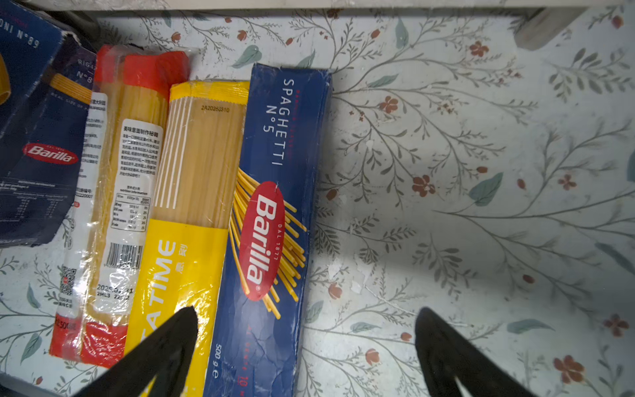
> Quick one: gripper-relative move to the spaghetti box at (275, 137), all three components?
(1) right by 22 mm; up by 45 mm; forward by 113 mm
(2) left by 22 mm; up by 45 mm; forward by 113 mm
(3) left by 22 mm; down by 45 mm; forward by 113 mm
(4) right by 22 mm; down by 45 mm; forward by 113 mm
(2)
